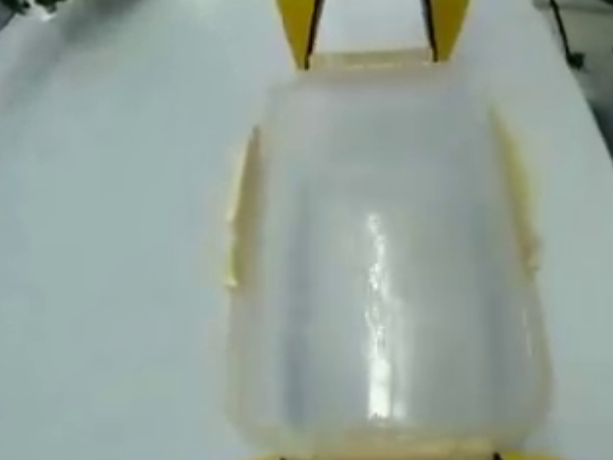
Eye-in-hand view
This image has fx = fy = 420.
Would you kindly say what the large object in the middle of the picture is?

It is a clear plastic container with yellowish clips along its edges.

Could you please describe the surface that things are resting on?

Things are resting on a plain, smooth white tabletop.

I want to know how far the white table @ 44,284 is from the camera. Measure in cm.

The depth of the white table @ 44,284 is 27.9 cm.

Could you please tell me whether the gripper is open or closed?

It is open.

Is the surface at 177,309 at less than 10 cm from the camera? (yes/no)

No

